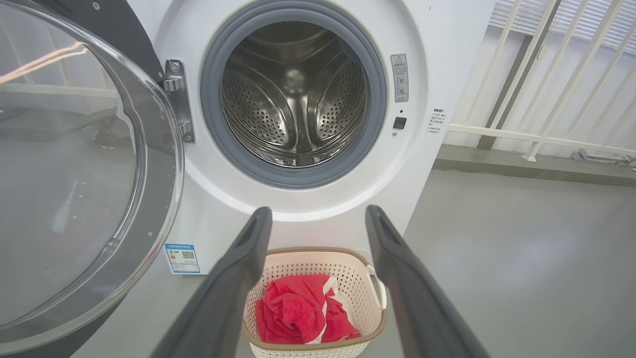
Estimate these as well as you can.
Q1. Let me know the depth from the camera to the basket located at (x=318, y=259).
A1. Somewhere near 58.2 centimeters.

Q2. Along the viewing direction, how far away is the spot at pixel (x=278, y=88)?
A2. That's 73.4 centimeters.

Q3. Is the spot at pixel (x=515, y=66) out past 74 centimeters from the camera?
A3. Yes

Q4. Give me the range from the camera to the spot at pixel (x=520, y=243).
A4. Estimated at 89.4 centimeters.

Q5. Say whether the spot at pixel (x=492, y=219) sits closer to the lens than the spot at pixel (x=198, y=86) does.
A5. No

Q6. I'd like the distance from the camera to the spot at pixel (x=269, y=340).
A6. Maybe 44.8 centimeters.

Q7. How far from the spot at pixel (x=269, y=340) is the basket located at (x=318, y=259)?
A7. Around 19.6 centimeters.

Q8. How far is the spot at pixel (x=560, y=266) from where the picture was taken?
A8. Close to 80.0 centimeters.

